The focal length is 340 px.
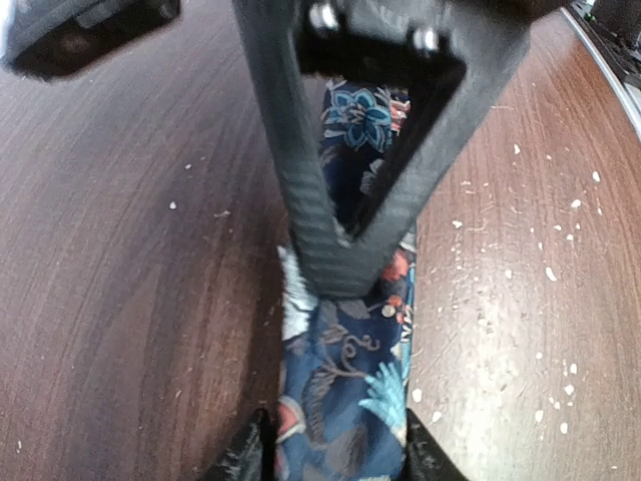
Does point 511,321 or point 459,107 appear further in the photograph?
point 511,321

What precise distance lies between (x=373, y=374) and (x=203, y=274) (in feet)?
0.25

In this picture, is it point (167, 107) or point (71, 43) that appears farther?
point (167, 107)

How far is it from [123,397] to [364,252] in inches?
3.94

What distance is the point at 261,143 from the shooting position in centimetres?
14.9

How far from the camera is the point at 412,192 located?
0.243 feet

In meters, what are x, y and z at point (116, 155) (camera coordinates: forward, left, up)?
(0.149, 0.112, 0.050)

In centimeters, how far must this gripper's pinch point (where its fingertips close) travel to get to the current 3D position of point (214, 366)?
4.4

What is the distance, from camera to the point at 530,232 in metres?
0.13

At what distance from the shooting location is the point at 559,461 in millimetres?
87

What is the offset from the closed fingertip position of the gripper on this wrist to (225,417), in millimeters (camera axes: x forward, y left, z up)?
(5, 35, -2)

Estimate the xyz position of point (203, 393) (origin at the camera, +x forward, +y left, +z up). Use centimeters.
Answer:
(10.1, 4.2, -4.8)

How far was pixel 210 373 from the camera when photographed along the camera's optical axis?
104mm

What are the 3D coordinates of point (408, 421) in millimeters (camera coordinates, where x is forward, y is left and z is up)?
(81, -21, -46)

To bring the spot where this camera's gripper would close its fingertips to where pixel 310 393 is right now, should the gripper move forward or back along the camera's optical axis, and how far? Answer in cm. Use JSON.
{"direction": "back", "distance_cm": 2.1}

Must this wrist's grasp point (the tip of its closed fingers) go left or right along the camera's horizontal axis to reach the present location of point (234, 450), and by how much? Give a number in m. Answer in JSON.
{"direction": "left", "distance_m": 0.023}

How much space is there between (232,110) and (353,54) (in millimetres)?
112

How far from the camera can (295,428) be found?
0.07 m

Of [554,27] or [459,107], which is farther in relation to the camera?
[554,27]

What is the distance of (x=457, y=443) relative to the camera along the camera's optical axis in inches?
3.68

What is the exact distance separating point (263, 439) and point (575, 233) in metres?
0.15

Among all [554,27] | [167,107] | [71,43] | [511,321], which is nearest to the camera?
[71,43]

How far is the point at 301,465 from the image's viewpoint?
64 mm

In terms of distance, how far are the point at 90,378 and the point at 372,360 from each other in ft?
0.35

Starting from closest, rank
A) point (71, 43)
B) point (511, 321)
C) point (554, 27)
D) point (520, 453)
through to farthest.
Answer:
point (71, 43), point (520, 453), point (511, 321), point (554, 27)

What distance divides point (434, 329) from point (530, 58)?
0.730 feet

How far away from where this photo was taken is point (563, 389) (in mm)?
99
